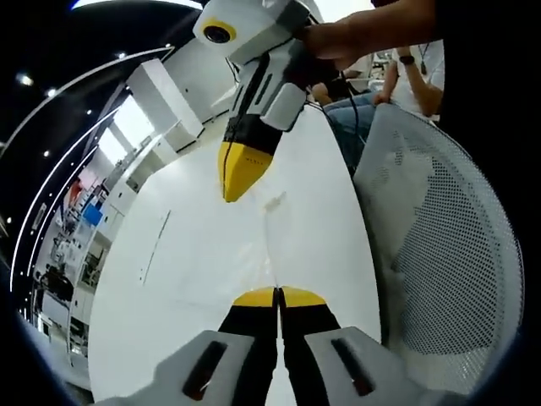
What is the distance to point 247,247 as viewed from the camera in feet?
1.117

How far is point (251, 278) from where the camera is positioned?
293mm

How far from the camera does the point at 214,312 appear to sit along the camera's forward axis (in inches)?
10.68

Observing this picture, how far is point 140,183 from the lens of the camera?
2634 millimetres

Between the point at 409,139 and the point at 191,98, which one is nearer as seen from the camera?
the point at 409,139

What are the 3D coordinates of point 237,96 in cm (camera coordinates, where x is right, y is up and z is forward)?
(-3.3, 9.7, 13.9)

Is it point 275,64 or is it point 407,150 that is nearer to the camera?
point 275,64

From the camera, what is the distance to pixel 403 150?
20.0 centimetres

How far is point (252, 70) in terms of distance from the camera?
12.6 centimetres

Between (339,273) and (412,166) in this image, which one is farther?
(339,273)

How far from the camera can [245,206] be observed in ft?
1.368

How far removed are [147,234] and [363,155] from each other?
2.410 feet

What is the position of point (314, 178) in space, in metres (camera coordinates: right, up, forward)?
(0.088, 0.053, 0.386)

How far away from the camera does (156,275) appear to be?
39.2cm

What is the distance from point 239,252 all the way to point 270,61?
32.0cm

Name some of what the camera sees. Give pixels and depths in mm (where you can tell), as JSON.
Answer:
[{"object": "table", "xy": [186, 279], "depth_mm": 346}, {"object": "clear zip bag", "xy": [270, 242]}, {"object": "chair", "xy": [449, 254]}]

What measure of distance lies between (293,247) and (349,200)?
0.136 meters

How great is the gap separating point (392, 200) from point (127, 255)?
0.886m
